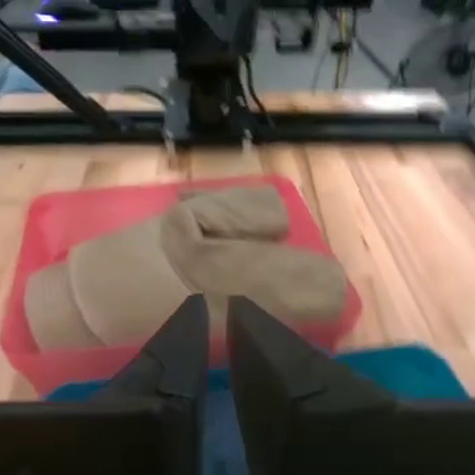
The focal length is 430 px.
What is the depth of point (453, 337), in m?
0.360
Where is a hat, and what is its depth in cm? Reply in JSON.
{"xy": [100, 298], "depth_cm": 31.1}
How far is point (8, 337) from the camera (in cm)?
29.3
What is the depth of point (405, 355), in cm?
27.6
